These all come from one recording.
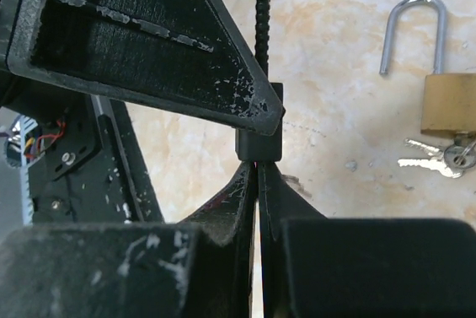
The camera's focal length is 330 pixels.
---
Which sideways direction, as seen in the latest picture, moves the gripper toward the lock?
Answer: right
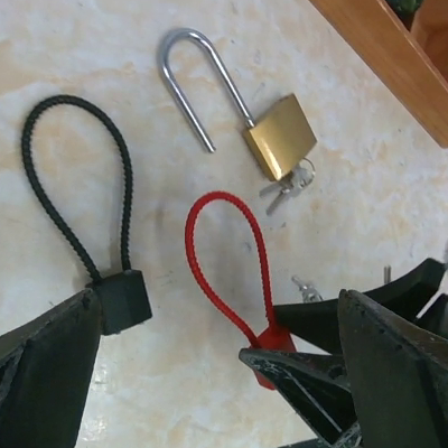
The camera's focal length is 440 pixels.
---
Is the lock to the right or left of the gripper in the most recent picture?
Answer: left
